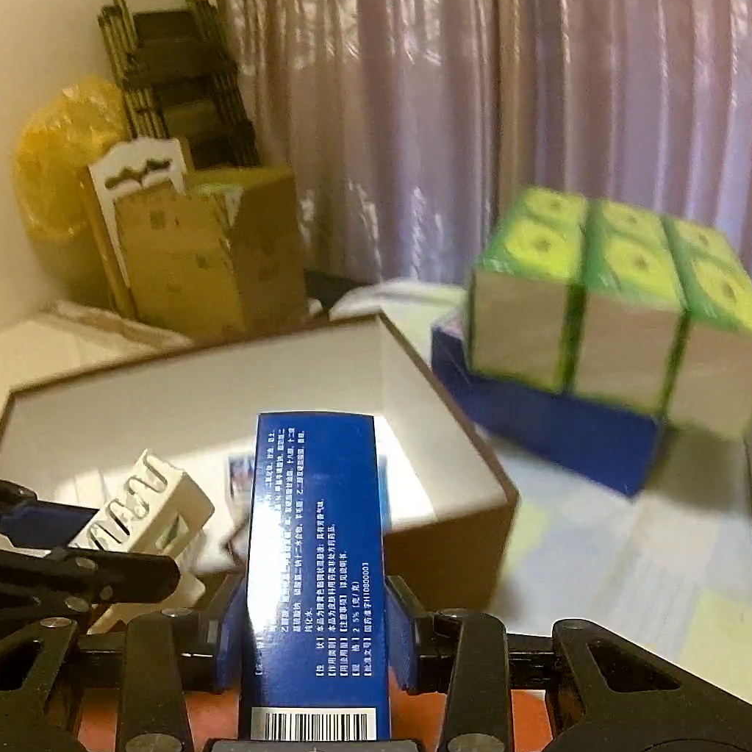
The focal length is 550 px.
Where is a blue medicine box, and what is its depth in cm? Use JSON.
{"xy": [312, 559], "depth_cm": 13.4}
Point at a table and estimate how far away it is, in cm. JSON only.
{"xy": [720, 610], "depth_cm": 32.6}
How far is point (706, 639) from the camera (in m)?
0.311
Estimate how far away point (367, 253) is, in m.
1.763
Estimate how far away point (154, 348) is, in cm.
125.6
